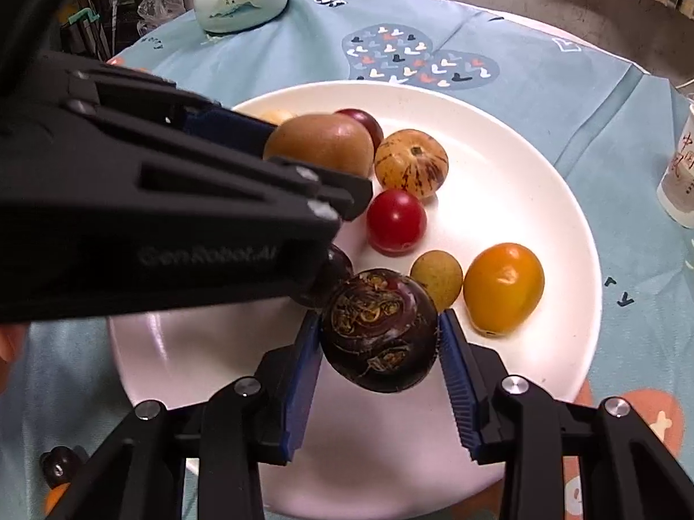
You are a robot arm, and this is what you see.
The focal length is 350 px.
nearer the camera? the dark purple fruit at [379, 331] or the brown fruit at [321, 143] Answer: the dark purple fruit
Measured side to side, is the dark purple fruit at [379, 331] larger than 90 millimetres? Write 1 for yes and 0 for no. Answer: 0
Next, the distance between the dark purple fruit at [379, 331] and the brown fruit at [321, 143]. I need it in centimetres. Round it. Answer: approximately 7 centimetres
